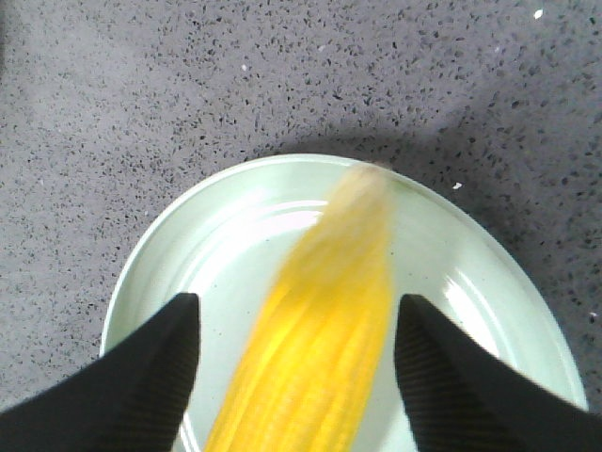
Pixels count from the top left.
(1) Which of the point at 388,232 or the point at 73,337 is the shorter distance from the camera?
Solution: The point at 388,232 is nearer.
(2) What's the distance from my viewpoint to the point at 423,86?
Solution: 0.193 metres.
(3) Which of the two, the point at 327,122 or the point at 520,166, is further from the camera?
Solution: My answer is the point at 327,122.
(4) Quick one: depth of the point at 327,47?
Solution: That's 0.212 metres.
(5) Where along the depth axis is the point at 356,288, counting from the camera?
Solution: Maybe 0.150 metres.
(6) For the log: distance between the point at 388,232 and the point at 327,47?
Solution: Around 0.093 metres, point to point.
